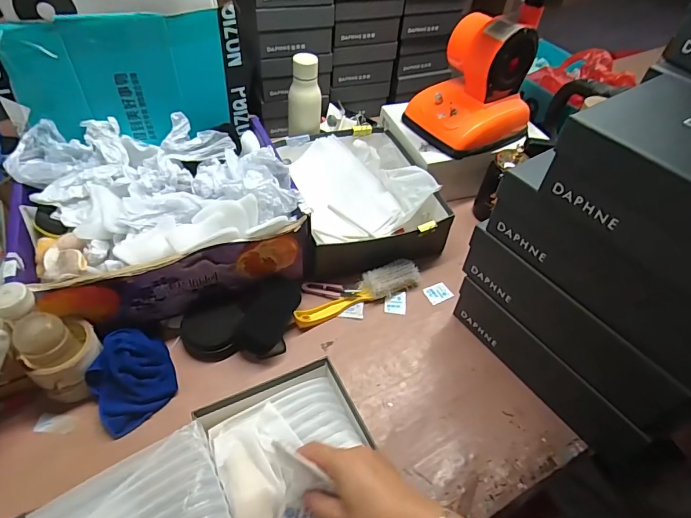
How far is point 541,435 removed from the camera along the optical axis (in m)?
0.597

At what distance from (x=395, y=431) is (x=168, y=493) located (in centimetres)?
28.9

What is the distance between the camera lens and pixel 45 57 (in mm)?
629

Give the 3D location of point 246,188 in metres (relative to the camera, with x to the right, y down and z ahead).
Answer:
(-0.144, -0.102, 0.635)

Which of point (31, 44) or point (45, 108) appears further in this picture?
point (45, 108)

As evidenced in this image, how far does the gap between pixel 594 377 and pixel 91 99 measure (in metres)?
0.823

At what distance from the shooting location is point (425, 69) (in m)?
1.111

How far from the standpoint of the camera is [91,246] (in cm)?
62.2

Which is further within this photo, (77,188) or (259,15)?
(259,15)

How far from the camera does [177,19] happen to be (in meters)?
0.648

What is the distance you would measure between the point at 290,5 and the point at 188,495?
830 millimetres

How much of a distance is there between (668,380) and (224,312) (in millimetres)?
560

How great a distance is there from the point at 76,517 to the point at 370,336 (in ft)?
1.405

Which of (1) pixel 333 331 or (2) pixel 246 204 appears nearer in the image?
(2) pixel 246 204

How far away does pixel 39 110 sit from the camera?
2.225 feet

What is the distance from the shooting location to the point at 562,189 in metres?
0.458

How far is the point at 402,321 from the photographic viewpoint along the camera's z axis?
28.48 inches

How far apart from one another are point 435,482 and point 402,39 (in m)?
0.914

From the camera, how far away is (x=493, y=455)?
0.576 m

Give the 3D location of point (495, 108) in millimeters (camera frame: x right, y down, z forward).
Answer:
(283, -285, 832)

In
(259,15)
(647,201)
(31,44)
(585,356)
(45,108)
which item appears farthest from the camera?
(259,15)

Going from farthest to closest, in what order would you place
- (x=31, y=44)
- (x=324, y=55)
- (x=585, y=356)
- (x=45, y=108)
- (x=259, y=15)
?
1. (x=324, y=55)
2. (x=259, y=15)
3. (x=45, y=108)
4. (x=31, y=44)
5. (x=585, y=356)

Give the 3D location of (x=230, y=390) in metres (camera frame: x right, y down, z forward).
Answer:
(-0.162, 0.186, 0.618)
